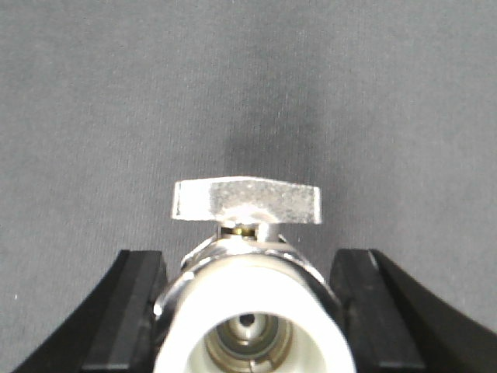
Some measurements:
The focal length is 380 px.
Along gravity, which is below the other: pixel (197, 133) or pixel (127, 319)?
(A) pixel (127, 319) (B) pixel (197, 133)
B
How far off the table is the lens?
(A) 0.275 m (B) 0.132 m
A
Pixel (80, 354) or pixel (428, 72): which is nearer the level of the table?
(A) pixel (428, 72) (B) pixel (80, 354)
A
